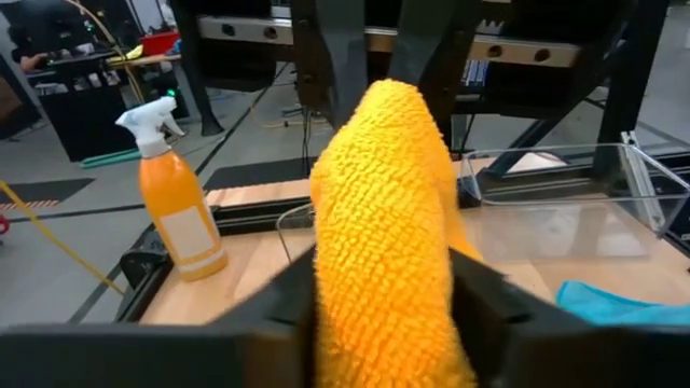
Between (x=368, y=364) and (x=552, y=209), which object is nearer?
(x=368, y=364)

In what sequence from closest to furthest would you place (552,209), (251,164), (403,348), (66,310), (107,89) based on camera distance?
1. (403,348)
2. (552,209)
3. (66,310)
4. (251,164)
5. (107,89)

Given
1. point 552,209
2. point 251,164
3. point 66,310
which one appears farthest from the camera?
point 251,164

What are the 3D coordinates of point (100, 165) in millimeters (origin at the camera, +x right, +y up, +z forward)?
(-2623, 339, 3673)

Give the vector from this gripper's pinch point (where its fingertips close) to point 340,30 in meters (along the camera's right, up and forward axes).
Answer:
(-0.013, 0.085, 0.027)

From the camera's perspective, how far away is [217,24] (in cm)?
15.7

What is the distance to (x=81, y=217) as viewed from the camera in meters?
2.708

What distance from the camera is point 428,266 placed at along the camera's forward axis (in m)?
0.075

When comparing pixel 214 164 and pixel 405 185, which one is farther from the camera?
pixel 214 164

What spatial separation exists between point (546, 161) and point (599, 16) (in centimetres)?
50.0

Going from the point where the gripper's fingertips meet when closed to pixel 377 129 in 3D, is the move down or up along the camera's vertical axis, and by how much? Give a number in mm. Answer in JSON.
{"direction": "up", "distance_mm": 36}

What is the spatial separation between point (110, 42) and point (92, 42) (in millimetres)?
188

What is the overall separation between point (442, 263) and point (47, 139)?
247.68 inches

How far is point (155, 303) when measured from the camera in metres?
0.505

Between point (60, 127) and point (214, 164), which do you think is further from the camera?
point (60, 127)

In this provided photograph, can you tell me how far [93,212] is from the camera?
2744 mm

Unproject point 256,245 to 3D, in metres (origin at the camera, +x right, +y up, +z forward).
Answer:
(-0.157, -0.082, 0.596)

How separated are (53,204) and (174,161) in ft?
11.203

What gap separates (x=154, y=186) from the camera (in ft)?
1.521

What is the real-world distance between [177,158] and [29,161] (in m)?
5.052

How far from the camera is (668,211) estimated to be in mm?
416

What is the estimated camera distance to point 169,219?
480 mm

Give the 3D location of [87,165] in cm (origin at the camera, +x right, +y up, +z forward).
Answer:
(-280.0, 34.4, 372.3)

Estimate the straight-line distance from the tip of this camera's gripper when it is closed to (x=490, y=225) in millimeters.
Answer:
396

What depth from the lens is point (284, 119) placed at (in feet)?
13.430

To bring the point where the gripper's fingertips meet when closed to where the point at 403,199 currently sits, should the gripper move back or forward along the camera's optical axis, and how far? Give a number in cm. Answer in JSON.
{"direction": "back", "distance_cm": 2.9}

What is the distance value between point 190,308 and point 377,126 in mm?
491
